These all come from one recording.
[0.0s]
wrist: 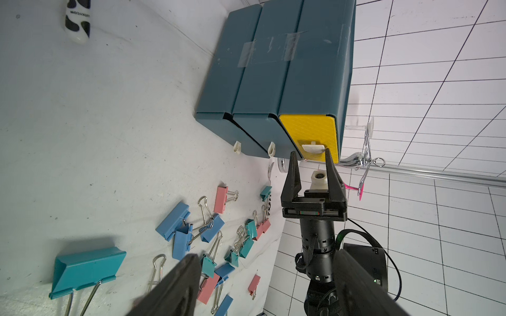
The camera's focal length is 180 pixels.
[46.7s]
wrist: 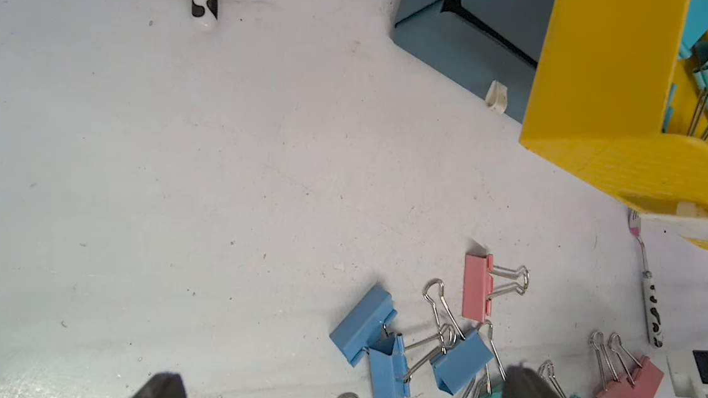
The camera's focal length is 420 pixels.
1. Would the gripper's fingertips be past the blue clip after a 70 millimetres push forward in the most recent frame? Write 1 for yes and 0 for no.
0
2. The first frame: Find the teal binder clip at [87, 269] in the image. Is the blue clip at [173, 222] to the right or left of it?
right
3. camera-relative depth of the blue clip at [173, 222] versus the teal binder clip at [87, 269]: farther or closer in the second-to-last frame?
farther
